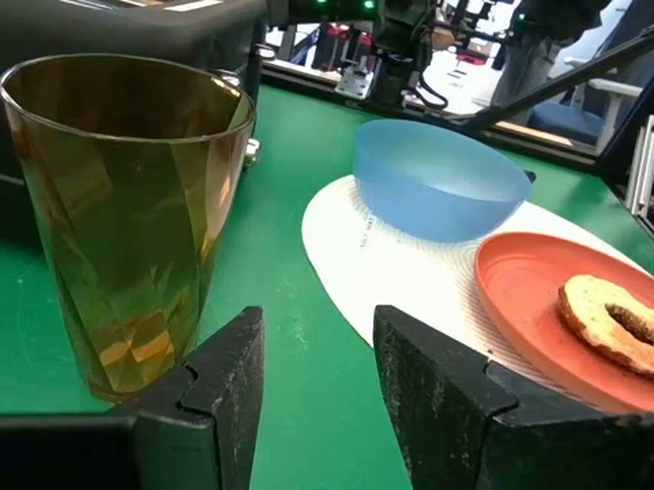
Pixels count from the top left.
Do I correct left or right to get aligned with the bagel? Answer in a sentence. That's right.
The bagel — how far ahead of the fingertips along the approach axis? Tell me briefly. 19.7cm ahead.
